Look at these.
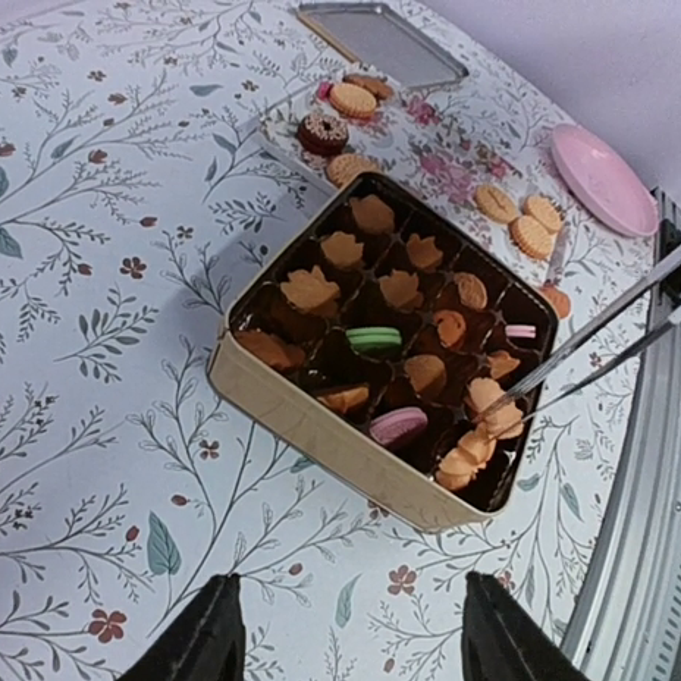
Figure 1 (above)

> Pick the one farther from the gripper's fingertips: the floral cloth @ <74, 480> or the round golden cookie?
the round golden cookie
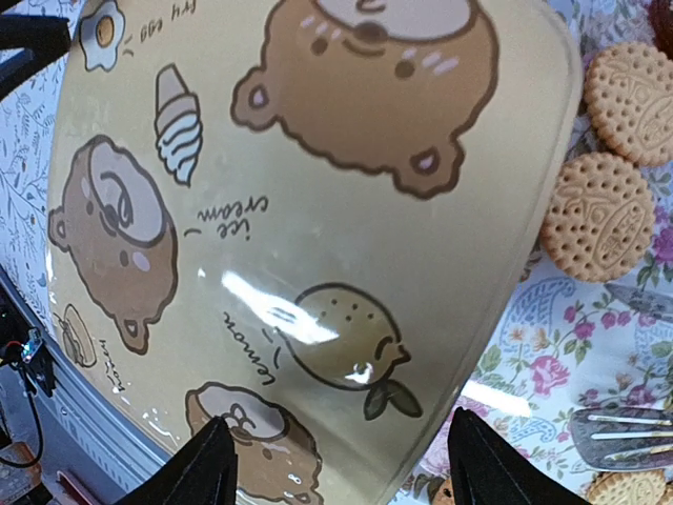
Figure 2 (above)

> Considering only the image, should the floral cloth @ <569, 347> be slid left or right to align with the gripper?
left
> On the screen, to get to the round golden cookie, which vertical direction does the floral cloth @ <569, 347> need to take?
up
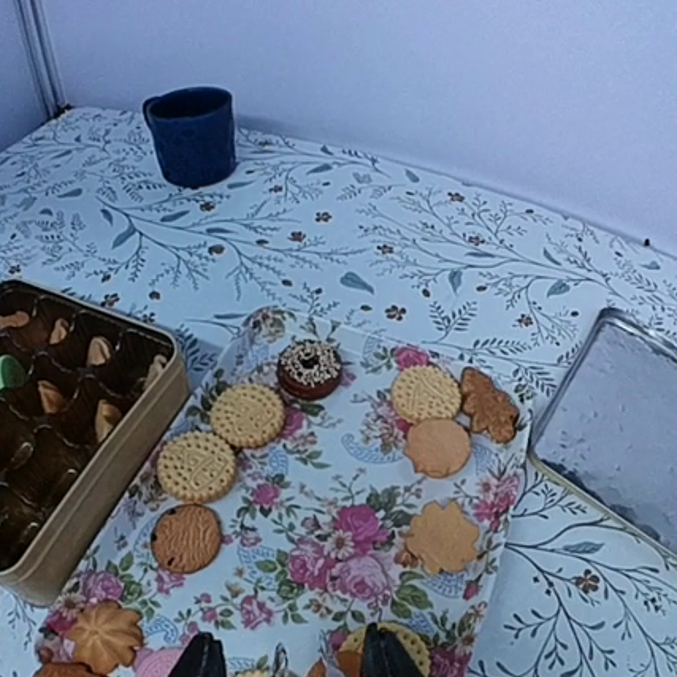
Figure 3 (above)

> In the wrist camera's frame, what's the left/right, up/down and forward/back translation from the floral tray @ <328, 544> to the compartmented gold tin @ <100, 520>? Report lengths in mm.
left: 131 millimetres, then up: 11 millimetres, then back: 2 millimetres
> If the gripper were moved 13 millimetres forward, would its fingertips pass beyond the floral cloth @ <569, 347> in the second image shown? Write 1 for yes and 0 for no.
0
